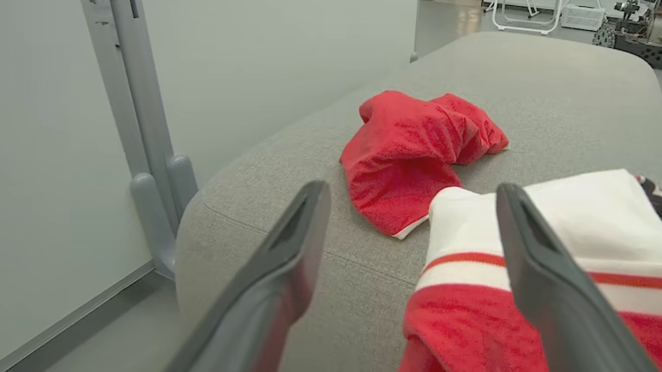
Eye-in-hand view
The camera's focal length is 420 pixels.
Range to the point at (541, 129)? Reply in plain English.
Answer: Roughly 51.1 centimeters.
Give me the range from the camera to the point at (15, 63). Reply in plain English.
Answer: Looks like 51.3 centimeters.
Tell me how much more distant the point at (605, 101) is than the point at (410, 177). Reply in plain English.
Answer: Something like 23.2 centimeters.
